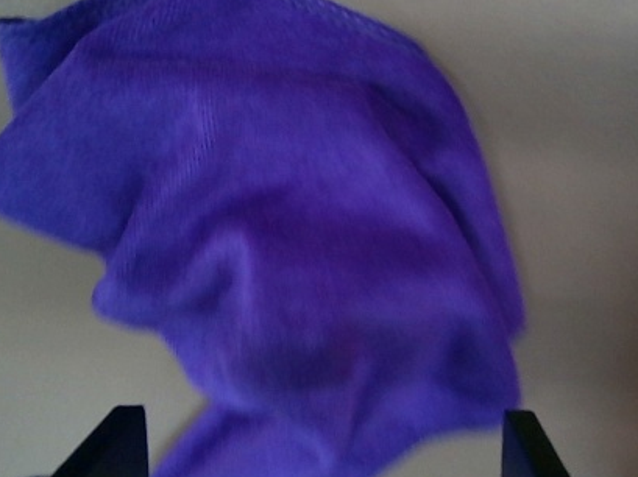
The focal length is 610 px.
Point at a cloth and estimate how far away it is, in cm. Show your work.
Position in the image: (264, 159)
Endpoints: (100, 281), (456, 97)
Size in pixels = √((456 − 100)² + (281 − 97)²) = 401 px
Physical size ≈ 13.0 cm
Depth = focal length × physical size ÷ size in pixels = 610 × 13.0 ÷ 401 = 19.8 cm
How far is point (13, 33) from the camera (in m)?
0.180
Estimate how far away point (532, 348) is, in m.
0.226
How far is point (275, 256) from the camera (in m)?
0.188
